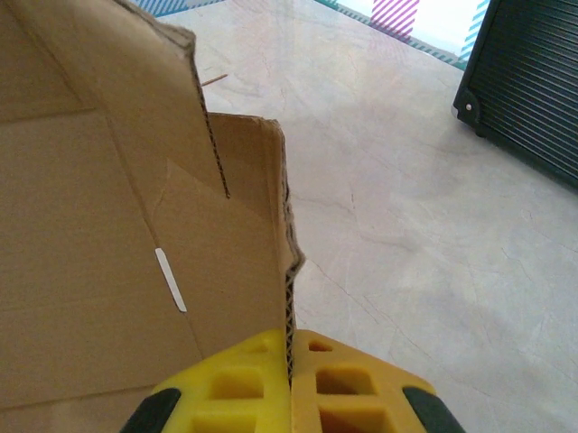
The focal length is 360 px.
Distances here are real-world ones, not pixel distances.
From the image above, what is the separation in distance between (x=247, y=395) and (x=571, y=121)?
0.32 m

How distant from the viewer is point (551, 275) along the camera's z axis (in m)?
0.25

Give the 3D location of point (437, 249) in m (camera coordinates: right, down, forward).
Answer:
(0.115, 0.024, 0.266)

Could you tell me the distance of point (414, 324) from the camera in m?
0.23

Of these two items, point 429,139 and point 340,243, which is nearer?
point 340,243

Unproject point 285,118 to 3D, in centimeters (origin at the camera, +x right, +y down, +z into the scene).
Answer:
(0.1, -10.8, 38.6)

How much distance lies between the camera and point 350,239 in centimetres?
27.6

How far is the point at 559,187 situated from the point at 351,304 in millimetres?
220

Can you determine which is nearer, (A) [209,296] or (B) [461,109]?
(A) [209,296]

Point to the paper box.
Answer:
[99, 225]

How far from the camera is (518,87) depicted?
0.29 m

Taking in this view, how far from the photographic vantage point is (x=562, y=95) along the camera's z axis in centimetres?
26.7

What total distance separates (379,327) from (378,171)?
0.15m

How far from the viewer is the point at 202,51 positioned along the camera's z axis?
1.657 feet

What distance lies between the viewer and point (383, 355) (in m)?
0.22

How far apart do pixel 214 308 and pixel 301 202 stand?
18.0cm

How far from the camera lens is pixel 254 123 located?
8.8cm

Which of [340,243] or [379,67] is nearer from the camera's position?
[340,243]
